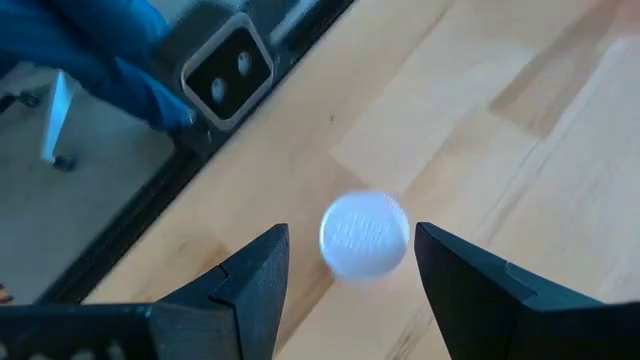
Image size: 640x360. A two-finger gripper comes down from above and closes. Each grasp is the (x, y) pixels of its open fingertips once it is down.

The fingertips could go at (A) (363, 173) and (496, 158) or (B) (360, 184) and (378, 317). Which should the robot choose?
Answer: B

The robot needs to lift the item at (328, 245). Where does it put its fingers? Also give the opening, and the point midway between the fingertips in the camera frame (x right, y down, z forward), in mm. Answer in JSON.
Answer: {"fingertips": [[303, 262], [430, 231]], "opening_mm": 50, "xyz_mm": [15, 26, 125]}

